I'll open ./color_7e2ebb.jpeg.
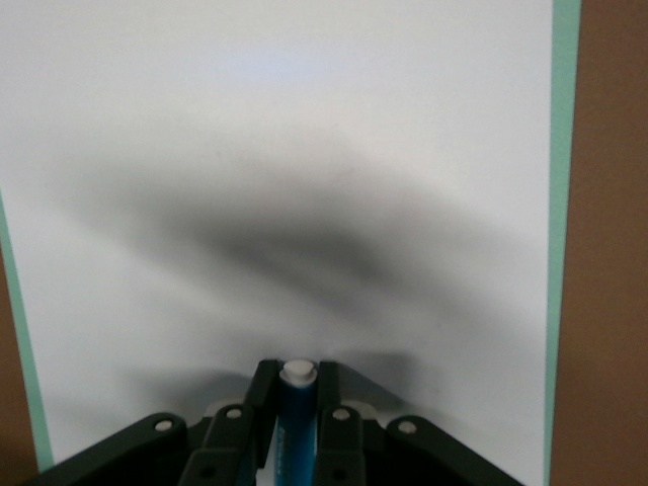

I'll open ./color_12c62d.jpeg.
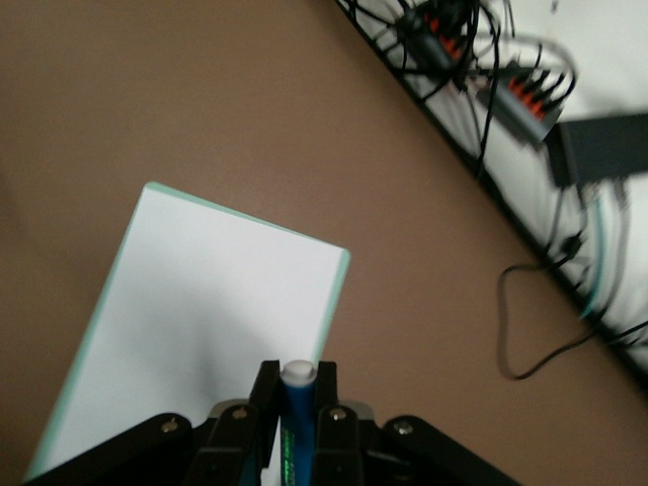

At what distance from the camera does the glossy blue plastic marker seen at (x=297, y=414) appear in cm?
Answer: 14.7 cm
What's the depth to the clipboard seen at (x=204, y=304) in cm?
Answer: 39.1 cm
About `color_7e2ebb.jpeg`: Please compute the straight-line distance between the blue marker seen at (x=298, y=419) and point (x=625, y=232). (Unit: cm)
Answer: 14.6 cm
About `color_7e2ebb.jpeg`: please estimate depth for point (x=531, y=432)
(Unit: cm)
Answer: 16.5 cm
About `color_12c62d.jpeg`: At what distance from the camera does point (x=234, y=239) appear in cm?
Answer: 40.2 cm
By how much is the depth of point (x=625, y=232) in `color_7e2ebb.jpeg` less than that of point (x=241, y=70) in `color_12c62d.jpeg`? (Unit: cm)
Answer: 26.7 cm
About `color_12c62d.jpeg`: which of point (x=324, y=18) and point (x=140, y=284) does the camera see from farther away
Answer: Point (x=324, y=18)
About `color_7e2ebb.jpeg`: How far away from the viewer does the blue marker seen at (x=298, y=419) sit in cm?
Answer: 14.5 cm
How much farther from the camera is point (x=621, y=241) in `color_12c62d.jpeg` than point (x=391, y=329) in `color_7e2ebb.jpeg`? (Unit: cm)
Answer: 34.7 cm
